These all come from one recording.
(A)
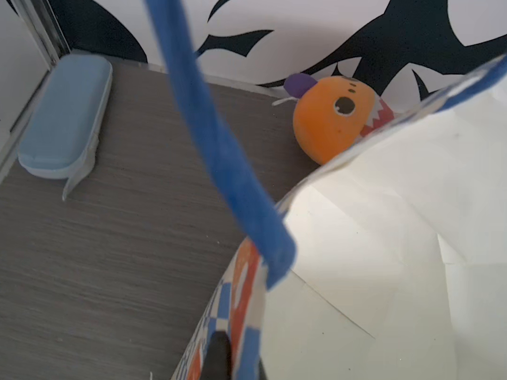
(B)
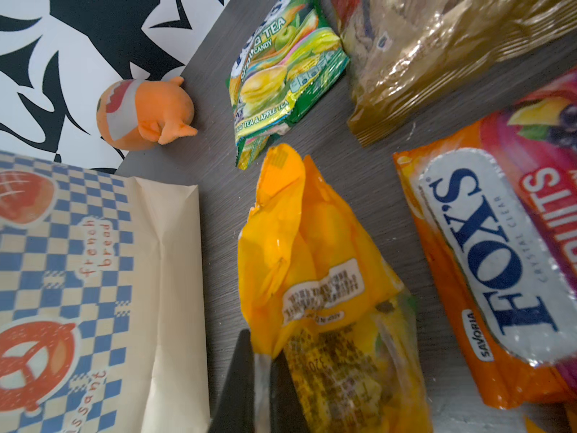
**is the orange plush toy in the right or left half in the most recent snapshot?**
left

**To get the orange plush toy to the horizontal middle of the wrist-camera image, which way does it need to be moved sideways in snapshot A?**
left

